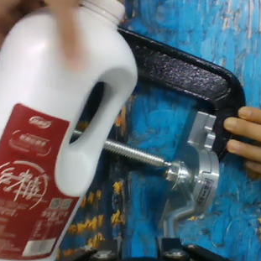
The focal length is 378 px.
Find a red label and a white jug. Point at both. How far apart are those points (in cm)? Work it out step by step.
Red label: pixel (14, 186), depth ≈ 31.4 cm
White jug: pixel (20, 153), depth ≈ 30.7 cm
Offset in the image plane ≈ 2.9 cm
Depth offset = 31.4 - 30.7 = 0.7 cm
Straight-line distance = √(offset in the image plane² + depth offset²) = √(2.9² + 0.7²) = 3.0 cm
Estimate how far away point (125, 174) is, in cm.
44.5
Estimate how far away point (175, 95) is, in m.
0.440
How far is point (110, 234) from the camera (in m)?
0.455
